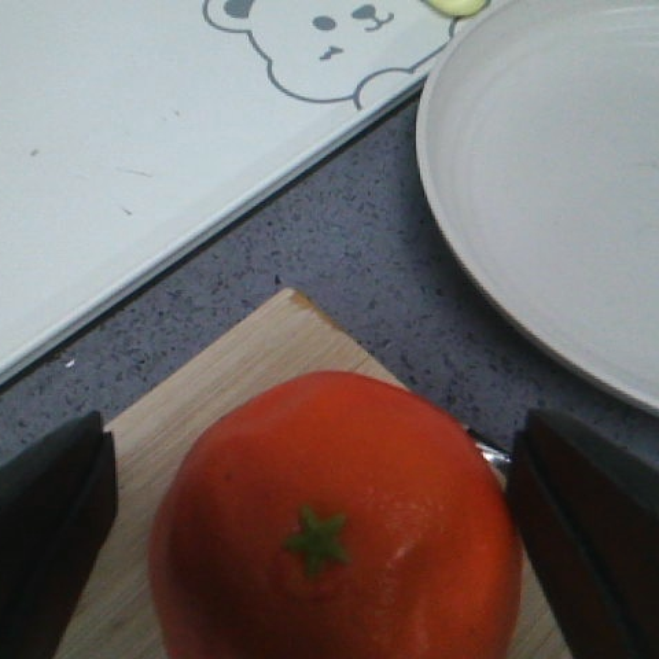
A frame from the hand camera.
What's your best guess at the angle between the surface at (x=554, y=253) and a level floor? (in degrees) ~2°.
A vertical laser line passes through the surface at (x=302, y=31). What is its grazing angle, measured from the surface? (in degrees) ~88°.
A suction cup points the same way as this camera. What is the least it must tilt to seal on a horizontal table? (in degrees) ~30°.
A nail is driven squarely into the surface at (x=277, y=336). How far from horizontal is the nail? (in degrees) ~87°.
